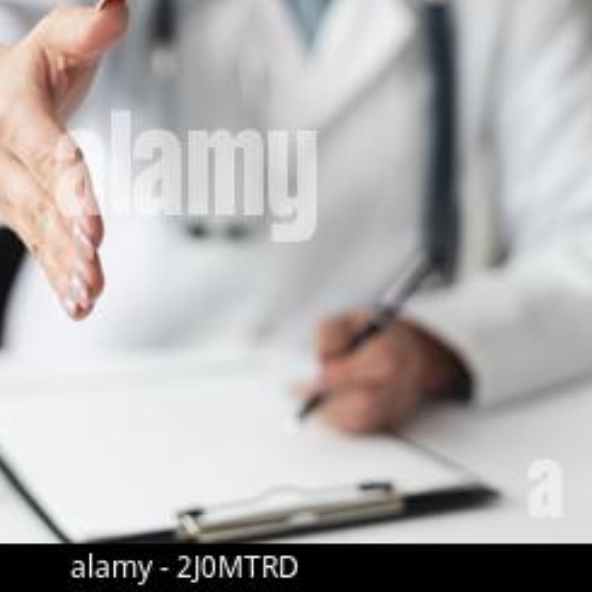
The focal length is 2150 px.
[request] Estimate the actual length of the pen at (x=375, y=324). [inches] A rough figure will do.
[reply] Around 5 in
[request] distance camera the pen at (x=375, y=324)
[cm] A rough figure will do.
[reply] Around 134 cm
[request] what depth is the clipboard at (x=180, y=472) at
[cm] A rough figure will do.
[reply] Around 116 cm
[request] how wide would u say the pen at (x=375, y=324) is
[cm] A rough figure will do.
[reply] Around 1 cm
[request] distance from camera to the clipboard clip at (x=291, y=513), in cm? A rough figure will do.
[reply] Around 109 cm
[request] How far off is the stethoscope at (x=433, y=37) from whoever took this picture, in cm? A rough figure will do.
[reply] Around 171 cm
